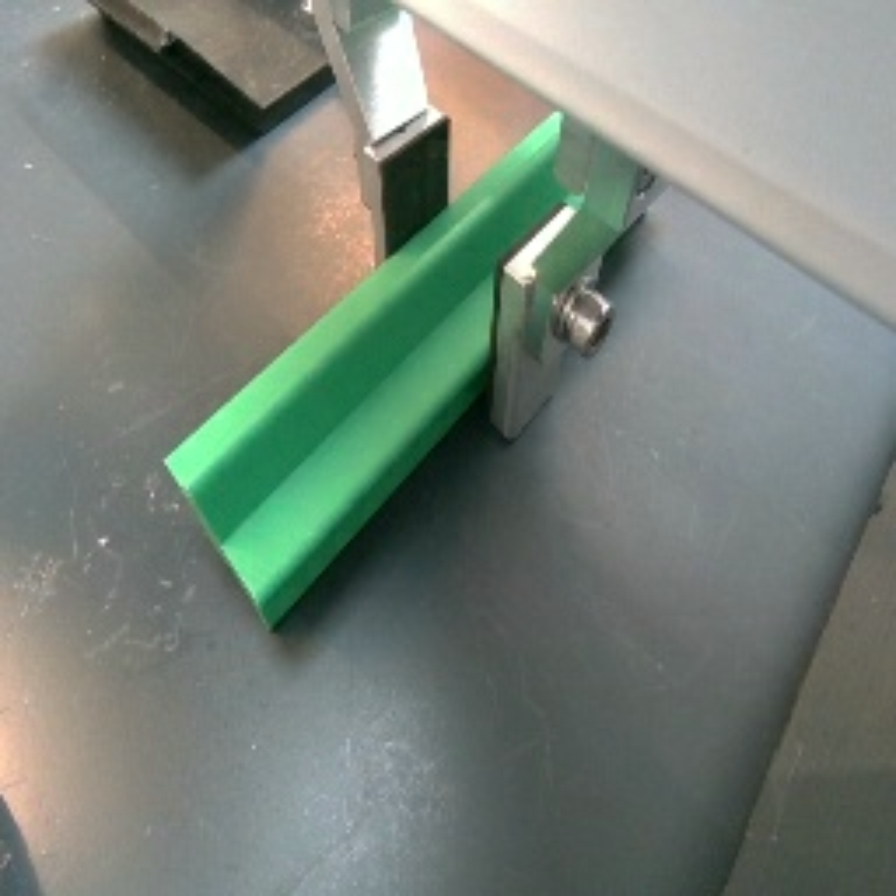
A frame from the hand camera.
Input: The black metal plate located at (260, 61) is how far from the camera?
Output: I'd estimate 210 millimetres.
